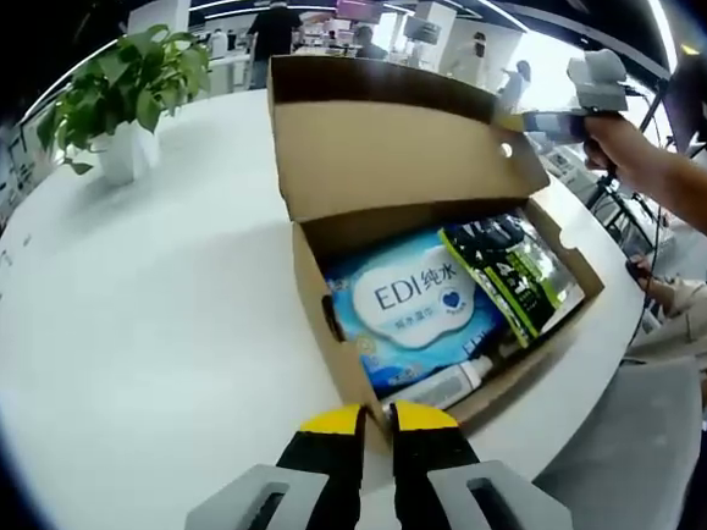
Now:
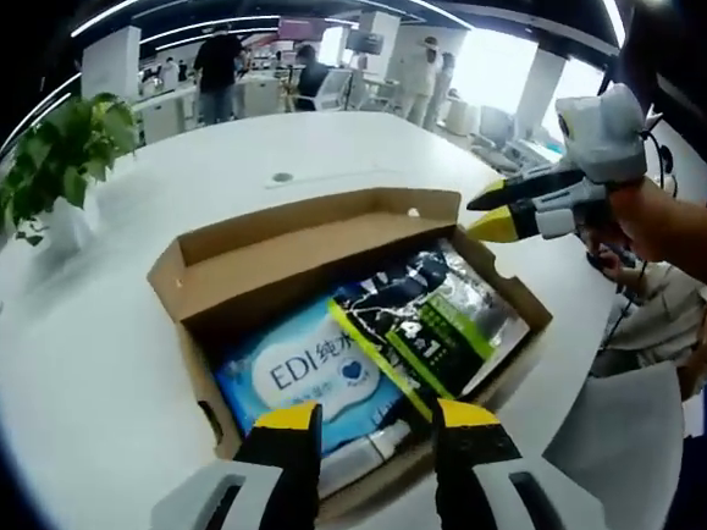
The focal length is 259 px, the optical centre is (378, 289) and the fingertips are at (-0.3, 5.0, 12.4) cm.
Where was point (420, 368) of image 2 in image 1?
[512, 302]
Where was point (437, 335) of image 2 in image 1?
[523, 278]
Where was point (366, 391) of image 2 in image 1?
[462, 320]
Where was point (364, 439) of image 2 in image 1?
[457, 367]
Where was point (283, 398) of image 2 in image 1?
[385, 320]
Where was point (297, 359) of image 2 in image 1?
[402, 282]
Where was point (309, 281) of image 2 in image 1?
[418, 216]
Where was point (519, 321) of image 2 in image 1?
[577, 287]
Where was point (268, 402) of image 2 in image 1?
[368, 322]
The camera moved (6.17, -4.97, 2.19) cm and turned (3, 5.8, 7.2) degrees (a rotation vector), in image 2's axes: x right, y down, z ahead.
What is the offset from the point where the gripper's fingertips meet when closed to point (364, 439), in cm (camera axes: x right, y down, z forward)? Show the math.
Match in image 1: (457, 367)
Lens distortion: too large to triangulate
Depth by eye ≈ 17.4 cm
Right of the camera ≈ -1.1 cm
Down from the camera ≈ 11.4 cm
From the fingertips = (right, down, depth) - fingertips = (-1.1, 11.4, 17.4) - (-0.3, 5.0, 12.4) = (-0.8, 6.4, 5.0) cm
Between the fingers? no
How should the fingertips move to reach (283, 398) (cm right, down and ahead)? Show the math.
Match in image 1: (385, 320)
Lens distortion: too large to triangulate
Depth by eye ≈ 17.5 cm
Right of the camera ≈ -7.2 cm
Down from the camera ≈ 8.3 cm
From the fingertips = (right, down, depth) - fingertips = (-7.2, 8.3, 17.5) - (-0.3, 5.0, 12.4) = (-6.9, 3.3, 5.1) cm
Between the fingers? no
